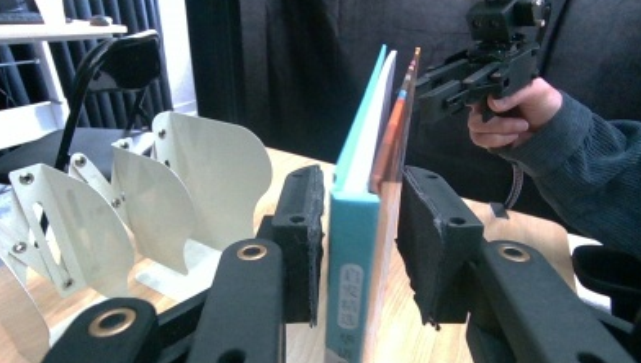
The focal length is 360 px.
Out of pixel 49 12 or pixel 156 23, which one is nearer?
pixel 49 12

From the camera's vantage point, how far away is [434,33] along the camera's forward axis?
1.201m

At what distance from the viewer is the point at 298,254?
0.076 m

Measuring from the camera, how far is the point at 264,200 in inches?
22.24

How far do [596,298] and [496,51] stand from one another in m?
0.326

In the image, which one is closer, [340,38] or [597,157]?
[597,157]

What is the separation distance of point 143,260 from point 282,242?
16.37 inches

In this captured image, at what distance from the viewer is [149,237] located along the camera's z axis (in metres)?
0.384

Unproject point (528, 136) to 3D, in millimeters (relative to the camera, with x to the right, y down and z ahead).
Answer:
(218, -47, 364)

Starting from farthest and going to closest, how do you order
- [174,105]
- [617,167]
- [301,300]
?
[174,105] → [617,167] → [301,300]

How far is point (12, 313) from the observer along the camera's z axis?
0.254 m

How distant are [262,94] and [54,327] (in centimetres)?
141.3

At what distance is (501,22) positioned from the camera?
0.301 metres

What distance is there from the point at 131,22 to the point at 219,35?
39.93 inches

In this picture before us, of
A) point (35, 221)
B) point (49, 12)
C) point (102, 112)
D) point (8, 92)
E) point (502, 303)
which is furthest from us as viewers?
point (102, 112)

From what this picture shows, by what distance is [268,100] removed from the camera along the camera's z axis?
1667 mm

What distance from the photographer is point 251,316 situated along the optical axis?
53mm

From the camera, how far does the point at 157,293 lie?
0.382 meters

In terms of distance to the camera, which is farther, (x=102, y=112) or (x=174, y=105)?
(x=174, y=105)

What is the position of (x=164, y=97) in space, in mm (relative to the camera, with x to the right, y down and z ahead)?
(-1041, -562, 2397)

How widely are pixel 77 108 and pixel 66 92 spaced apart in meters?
1.282

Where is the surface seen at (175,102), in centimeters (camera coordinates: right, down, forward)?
(-100.1, -54.9, 248.5)

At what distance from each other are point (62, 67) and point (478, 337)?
7.597ft
